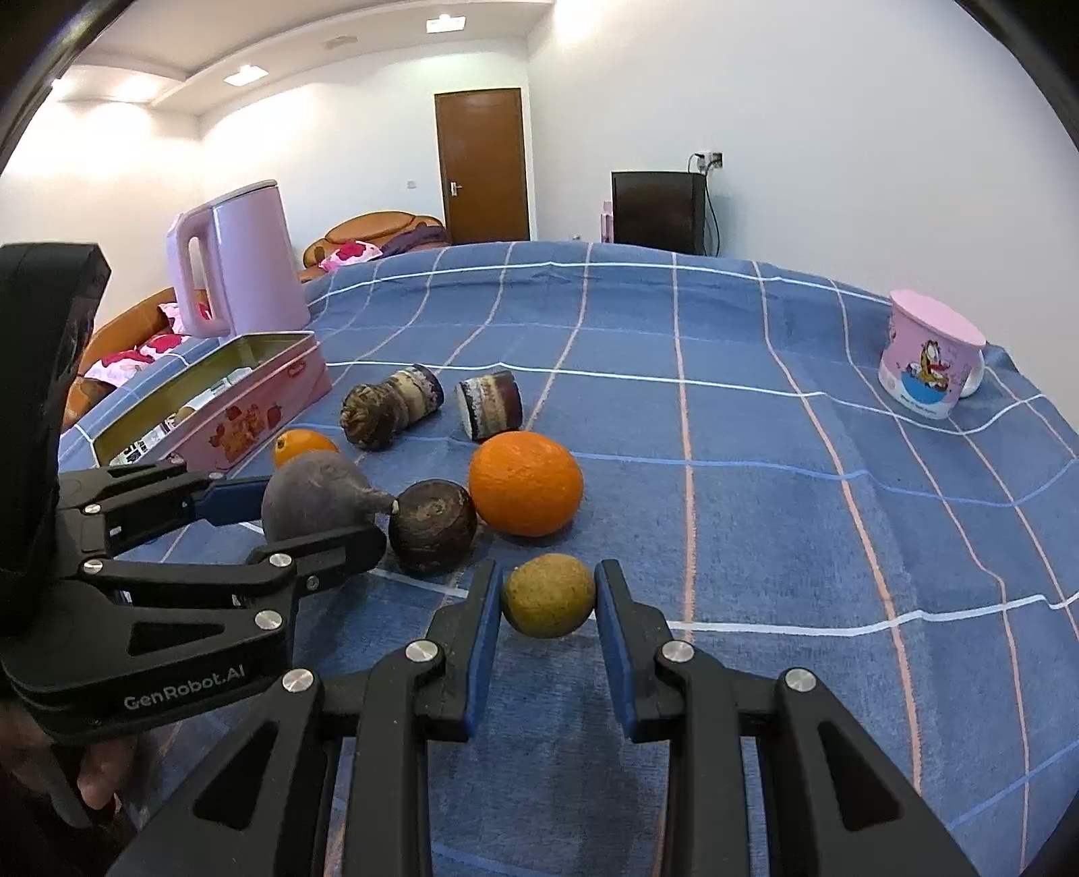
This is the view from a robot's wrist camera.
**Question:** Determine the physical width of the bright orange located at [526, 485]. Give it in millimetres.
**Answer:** Somewhere near 45 mm.

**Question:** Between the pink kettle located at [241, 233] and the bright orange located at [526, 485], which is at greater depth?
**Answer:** Looks like the pink kettle.

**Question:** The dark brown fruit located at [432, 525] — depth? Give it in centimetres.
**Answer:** Roughly 15.0 cm from the viewpoint.

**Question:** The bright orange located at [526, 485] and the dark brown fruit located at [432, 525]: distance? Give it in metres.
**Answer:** It's about 0.038 m.

